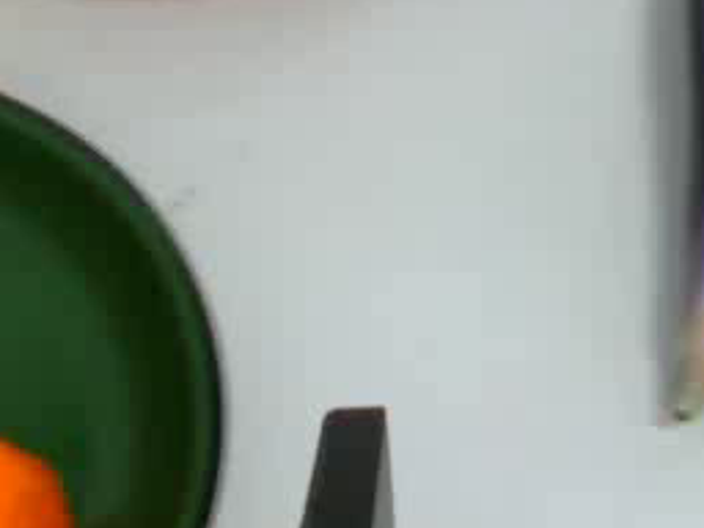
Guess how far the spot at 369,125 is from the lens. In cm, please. 53.1 cm.
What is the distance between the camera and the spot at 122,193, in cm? 48.3 cm.
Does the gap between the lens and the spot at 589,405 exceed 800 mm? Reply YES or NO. NO.
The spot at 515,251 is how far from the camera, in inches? 20.3 in.
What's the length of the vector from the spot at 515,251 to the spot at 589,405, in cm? 5.4 cm.
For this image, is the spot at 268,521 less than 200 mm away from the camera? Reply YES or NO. NO.
